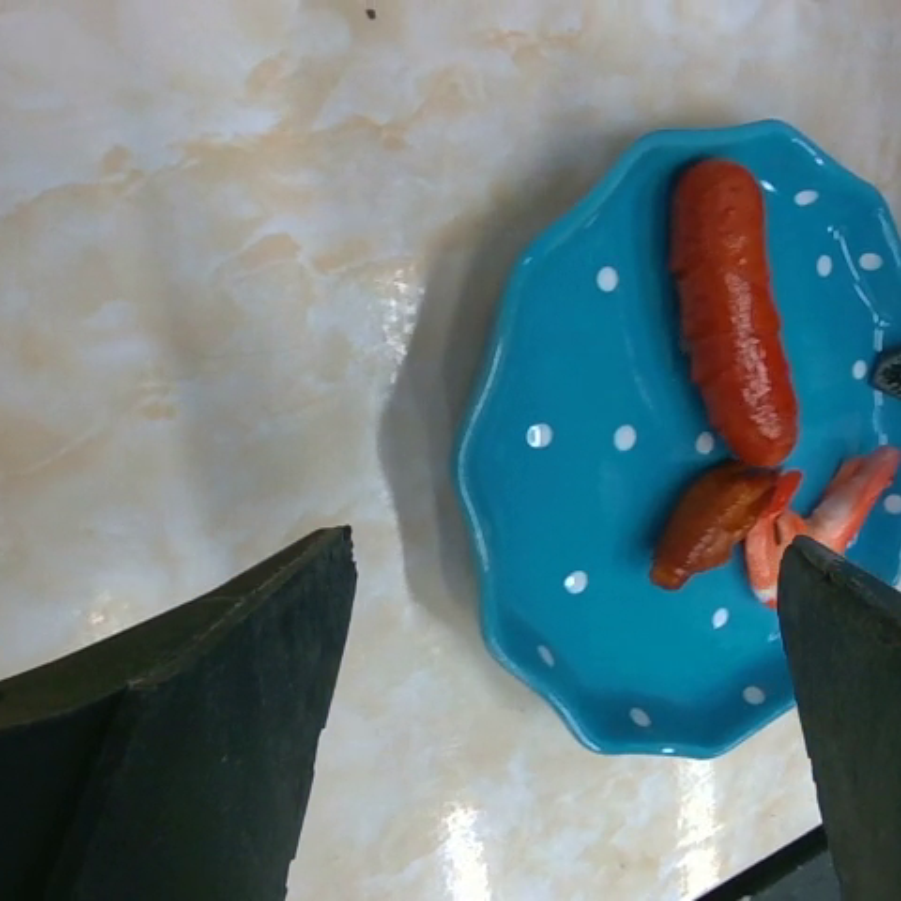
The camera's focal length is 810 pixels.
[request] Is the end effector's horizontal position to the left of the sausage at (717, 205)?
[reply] Yes
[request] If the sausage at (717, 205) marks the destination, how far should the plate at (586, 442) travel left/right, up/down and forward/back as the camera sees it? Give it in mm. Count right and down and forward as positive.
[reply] 36, -66, -12
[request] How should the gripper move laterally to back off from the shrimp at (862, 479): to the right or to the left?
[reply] left
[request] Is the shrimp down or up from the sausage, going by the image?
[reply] down
